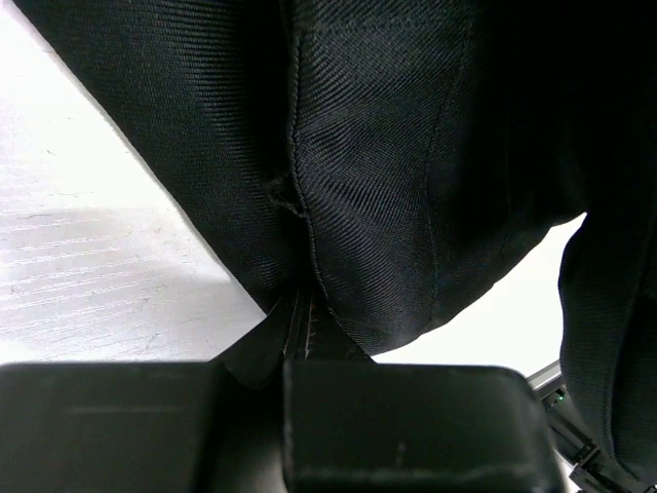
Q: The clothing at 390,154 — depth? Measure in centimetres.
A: 12.0 centimetres
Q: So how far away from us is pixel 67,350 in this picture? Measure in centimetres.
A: 10.9 centimetres
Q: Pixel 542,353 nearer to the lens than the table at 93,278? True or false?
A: False
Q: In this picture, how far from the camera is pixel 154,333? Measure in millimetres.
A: 122 millimetres
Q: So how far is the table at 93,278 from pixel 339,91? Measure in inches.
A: 3.1 inches
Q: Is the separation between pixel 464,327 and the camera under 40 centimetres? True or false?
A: True
